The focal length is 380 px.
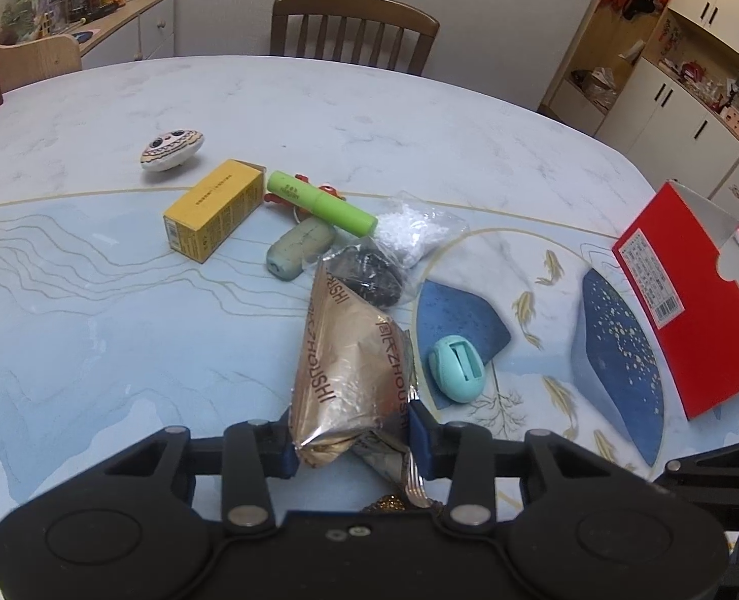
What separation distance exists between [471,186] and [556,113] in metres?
2.985

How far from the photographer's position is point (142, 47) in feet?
1.980

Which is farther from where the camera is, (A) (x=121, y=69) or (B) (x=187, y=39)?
(B) (x=187, y=39)

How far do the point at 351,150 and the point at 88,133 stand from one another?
0.917ft

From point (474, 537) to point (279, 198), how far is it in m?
0.247

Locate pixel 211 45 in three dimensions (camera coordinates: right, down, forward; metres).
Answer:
(-0.465, -0.774, 0.873)

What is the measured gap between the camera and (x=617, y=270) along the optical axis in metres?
0.334

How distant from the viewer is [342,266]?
0.206 metres

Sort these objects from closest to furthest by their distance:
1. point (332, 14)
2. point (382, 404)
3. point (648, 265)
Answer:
point (382, 404) < point (648, 265) < point (332, 14)

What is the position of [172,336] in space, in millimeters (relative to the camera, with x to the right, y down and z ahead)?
(-111, 19, 193)

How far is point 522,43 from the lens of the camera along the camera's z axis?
98.6 cm

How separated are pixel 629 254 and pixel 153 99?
1.786 feet

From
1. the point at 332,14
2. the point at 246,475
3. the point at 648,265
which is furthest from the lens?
the point at 332,14

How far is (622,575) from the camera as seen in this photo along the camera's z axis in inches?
1.44

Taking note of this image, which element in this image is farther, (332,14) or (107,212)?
(332,14)

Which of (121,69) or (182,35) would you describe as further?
(182,35)

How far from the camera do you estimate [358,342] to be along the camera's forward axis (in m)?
0.135

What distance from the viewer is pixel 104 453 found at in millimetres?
145

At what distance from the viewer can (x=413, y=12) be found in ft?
2.613

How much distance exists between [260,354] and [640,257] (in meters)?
0.363

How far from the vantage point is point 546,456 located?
0.259 ft

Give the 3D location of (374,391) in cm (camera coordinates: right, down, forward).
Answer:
(0.2, 3.2, 12.9)

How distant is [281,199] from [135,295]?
120mm
